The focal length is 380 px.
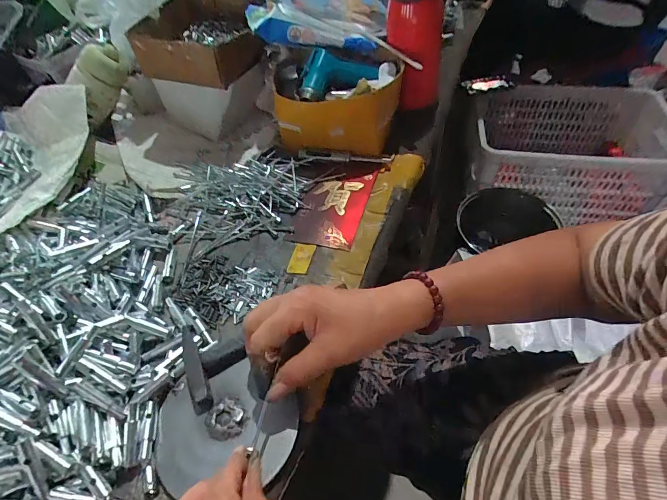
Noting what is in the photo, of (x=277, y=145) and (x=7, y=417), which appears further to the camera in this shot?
(x=277, y=145)

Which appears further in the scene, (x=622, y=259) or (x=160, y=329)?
(x=160, y=329)

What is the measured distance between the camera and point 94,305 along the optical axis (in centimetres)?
38.9

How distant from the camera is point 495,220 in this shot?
4.051 ft

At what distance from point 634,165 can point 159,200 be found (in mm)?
1171

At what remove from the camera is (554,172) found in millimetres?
1069

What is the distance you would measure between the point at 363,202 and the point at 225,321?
0.751 feet

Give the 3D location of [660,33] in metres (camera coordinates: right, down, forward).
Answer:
(1.317, -0.870, 1.515)

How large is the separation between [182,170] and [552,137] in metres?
1.349

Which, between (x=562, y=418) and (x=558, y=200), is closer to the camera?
(x=562, y=418)

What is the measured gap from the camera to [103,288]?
42.5 centimetres

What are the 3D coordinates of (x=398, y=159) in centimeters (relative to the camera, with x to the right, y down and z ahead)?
(9.3, -13.1, 54.1)

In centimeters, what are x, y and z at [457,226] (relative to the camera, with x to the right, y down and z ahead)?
(37.4, -7.0, 113.6)

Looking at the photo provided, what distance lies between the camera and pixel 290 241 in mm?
469

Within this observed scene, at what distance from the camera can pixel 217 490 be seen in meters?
0.241

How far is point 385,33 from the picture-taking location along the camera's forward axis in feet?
2.048

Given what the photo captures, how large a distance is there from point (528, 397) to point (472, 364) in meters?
0.069

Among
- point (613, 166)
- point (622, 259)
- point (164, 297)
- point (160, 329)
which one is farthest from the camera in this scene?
point (613, 166)

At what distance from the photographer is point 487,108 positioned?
131.9 cm

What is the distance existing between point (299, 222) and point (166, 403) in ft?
0.823

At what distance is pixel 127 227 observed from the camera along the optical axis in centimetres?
50.5

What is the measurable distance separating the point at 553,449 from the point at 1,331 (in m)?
0.468

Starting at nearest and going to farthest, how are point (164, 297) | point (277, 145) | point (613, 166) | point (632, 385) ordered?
point (632, 385) → point (164, 297) → point (277, 145) → point (613, 166)
